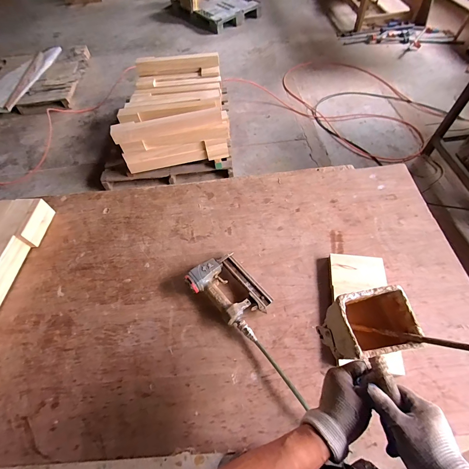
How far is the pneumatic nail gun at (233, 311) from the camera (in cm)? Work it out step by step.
Endpoints: (185, 275), (256, 341)
Real size ≈ 28.1 cm
Size in the image = sqrt((256 - 185)^2 + (341 - 275)^2) = 97 px
Focal length ≈ 260 px
Distance = focal length * real size / size in the image = 260 * 28.1 / 97 = 75.3 cm
